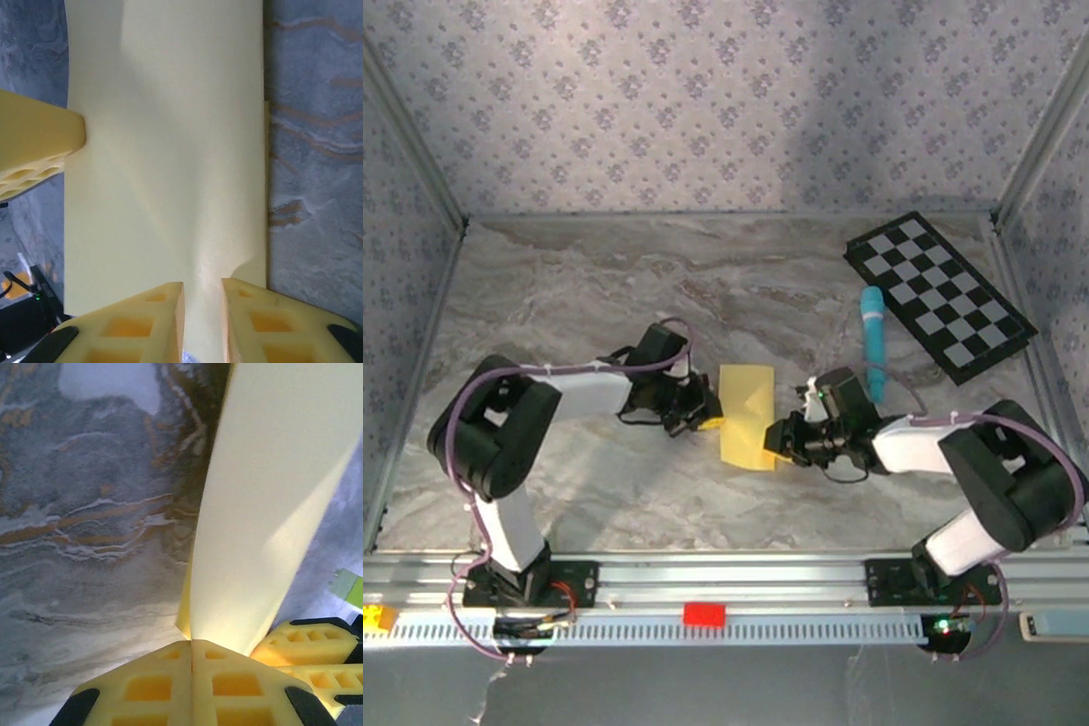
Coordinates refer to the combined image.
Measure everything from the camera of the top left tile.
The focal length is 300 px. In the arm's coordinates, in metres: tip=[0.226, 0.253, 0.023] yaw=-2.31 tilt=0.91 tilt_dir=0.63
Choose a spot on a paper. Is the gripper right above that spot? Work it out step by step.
Paper: at (168, 151)
Spot straight below the gripper: (217, 286)
Offset right in the image ~ -0.021 m
Offset up in the image ~ 0.042 m
Image right, in the arm's axes = (cos(yaw), sin(yaw)) = (cos(-2.31), sin(-2.31)) = (-0.674, -0.739)
Image up, in the arm's axes = (-sin(yaw), cos(yaw)) = (0.739, -0.674)
Move = offset right * image right + offset up * image up = -0.021 * (-0.674, -0.739) + 0.042 * (0.739, -0.674) = (0.045, -0.013) m
New position = tip + move = (0.226, 0.253) + (0.045, -0.013) = (0.271, 0.240) m
Length of the move = sqrt(0.045**2 + (-0.013)**2) = 0.047 m
Lined up (within 0.02 m)? 0.047 >= 0.02, so no
